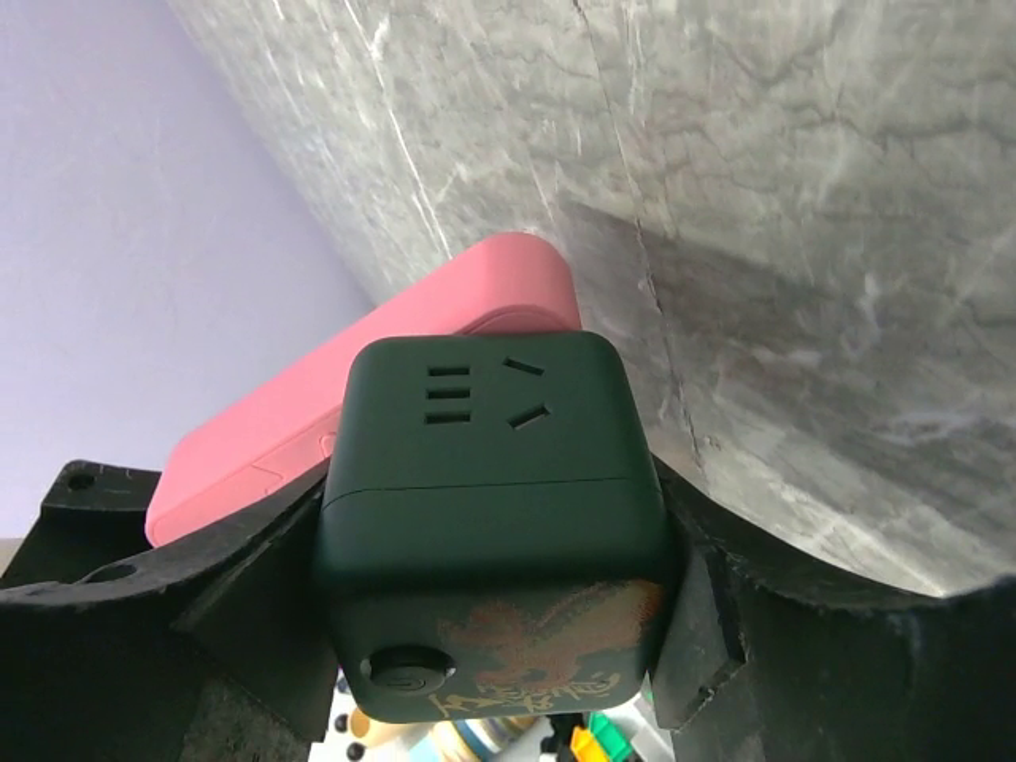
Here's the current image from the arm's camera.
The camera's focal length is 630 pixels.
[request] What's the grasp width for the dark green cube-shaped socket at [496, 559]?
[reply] roughly 2.1 in
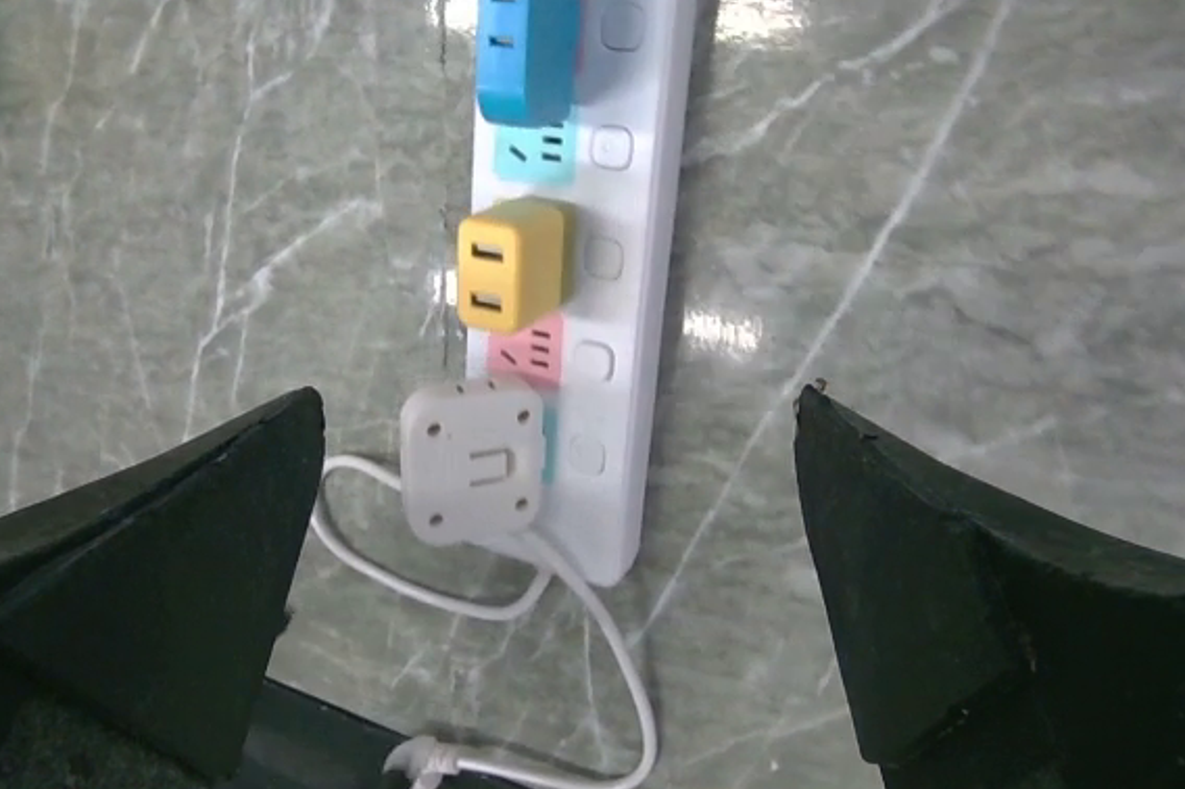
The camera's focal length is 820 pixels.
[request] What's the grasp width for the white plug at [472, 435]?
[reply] roughly 2.3 in
